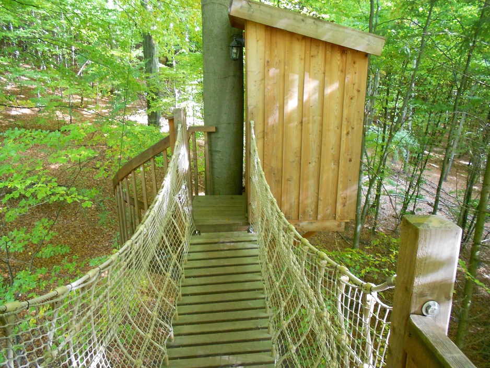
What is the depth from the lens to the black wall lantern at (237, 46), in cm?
369.1
